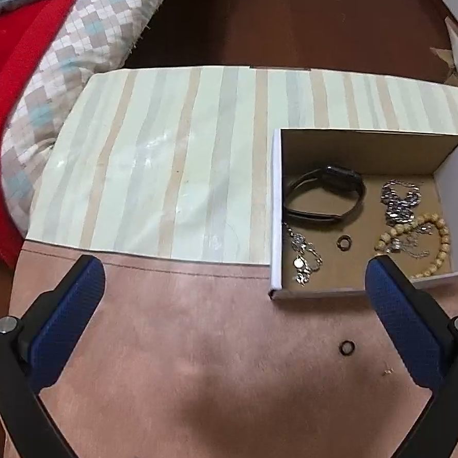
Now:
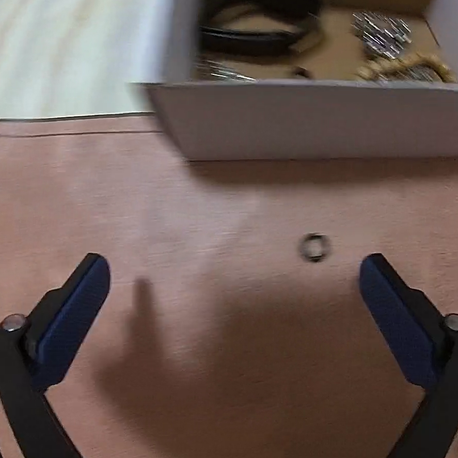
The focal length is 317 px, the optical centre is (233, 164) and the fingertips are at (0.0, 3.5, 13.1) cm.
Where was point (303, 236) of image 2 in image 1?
[341, 341]
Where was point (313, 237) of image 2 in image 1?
[347, 342]
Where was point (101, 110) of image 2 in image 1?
[208, 260]
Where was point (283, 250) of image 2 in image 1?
[328, 349]
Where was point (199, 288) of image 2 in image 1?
[277, 372]
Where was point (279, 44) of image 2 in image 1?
[334, 221]
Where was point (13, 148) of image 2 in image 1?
[130, 276]
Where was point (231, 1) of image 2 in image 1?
[301, 180]
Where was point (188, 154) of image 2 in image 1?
[276, 297]
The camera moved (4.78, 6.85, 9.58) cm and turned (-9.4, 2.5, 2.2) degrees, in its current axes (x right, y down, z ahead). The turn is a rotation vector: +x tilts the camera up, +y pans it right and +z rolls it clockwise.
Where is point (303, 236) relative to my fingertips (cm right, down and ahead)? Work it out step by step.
Same point in image 1: (341, 341)
Lens distortion: too large to triangulate
Depth by eye ≈ 14.3 cm
Right of the camera ≈ 3.3 cm
Down from the camera ≈ 3.4 cm
From the fingertips = (right, down, depth) - fingertips = (3.3, 3.4, 14.3) - (0.0, 3.5, 13.1) = (3.3, -0.1, 1.2) cm
If I closed now, would that point be between the fingertips? maybe
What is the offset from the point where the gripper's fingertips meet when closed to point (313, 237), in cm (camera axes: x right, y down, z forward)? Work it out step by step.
Same point in image 1: (347, 342)
Lens distortion: too large to triangulate
Depth by eye ≈ 14.3 cm
Right of the camera ≈ 3.8 cm
Down from the camera ≈ 3.5 cm
From the fingertips = (right, down, depth) - fingertips = (3.8, 3.5, 14.3) - (0.0, 3.5, 13.1) = (3.8, 0.0, 1.2) cm
If I closed now, would that point be between the fingertips? maybe
